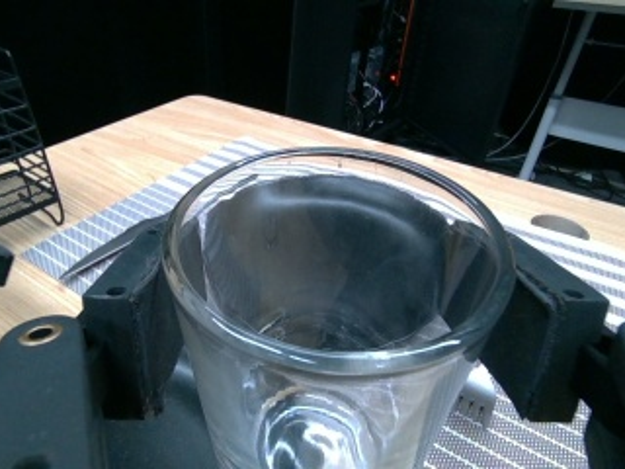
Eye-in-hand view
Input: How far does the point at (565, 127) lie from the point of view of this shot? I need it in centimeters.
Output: 159.9
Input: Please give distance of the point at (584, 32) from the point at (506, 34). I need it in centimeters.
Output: 25.0
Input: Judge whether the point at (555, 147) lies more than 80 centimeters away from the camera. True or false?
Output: True.
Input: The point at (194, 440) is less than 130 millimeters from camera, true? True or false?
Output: False.
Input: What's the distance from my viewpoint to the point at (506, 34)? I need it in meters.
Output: 1.396
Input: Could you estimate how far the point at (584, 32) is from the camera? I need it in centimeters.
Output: 140.6
